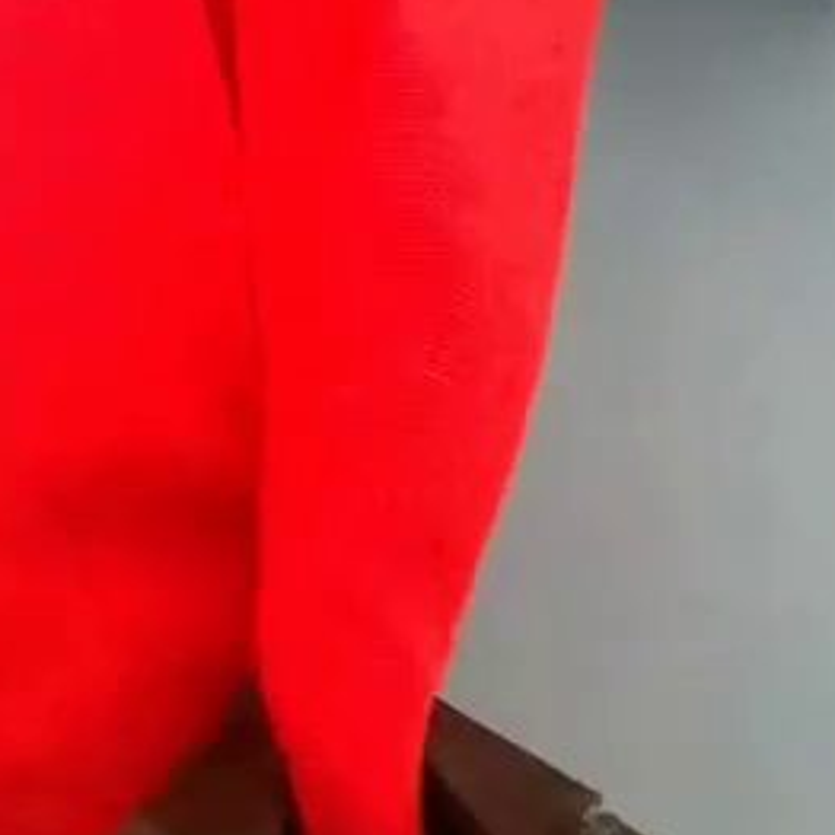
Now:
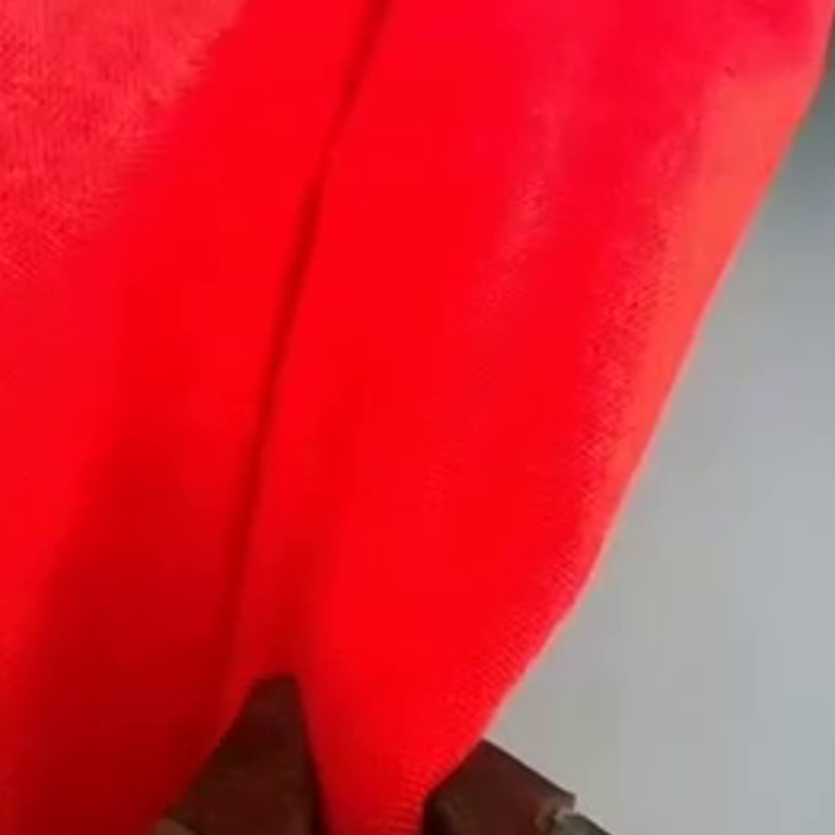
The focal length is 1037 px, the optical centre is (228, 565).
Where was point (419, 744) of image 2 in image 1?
on the gripper
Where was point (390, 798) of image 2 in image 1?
on the gripper
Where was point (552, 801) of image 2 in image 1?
on the gripper
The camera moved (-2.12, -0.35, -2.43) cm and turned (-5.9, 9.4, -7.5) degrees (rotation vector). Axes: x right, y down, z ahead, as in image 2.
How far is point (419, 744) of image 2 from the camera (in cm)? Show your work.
In image 1: it moves with the camera, so can't triangulate
Depth ≈ 8.5 cm
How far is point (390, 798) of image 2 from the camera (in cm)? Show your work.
In image 1: it moves with the camera, so can't triangulate
Depth ≈ 8.3 cm
